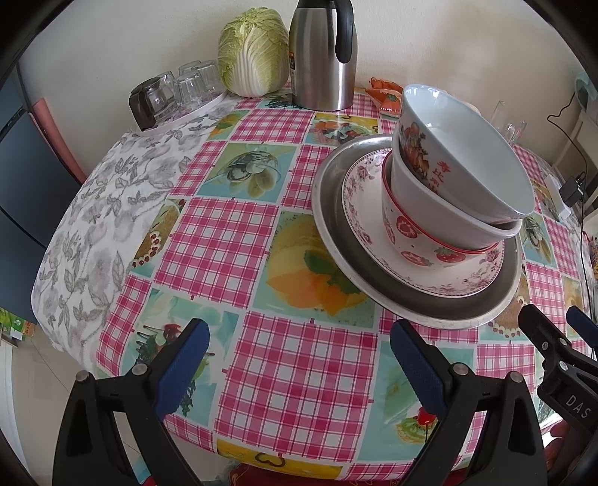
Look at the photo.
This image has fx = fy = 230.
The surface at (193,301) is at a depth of 21.3 centimetres.
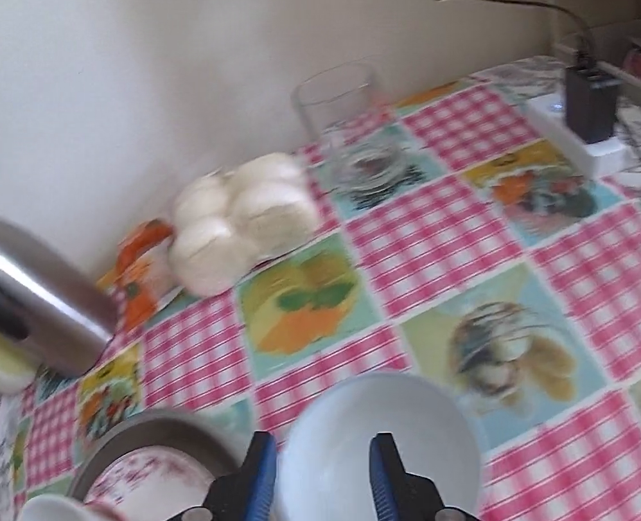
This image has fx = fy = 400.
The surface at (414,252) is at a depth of 32.2 centimetres.
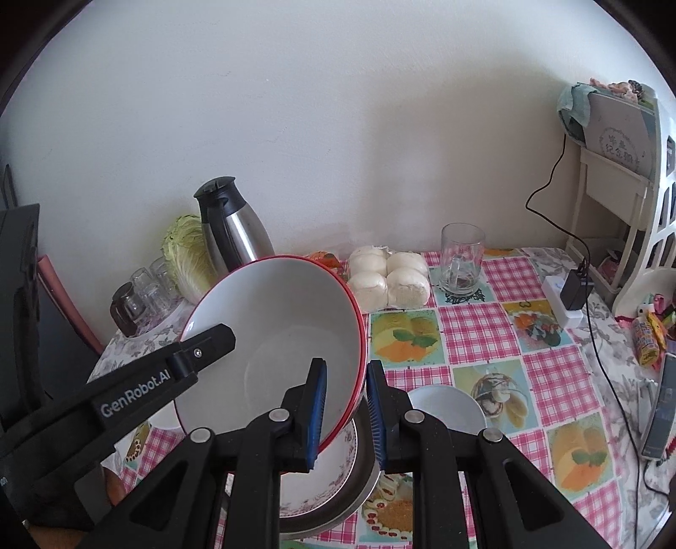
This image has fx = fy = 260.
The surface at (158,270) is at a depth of 57.6 centimetres.
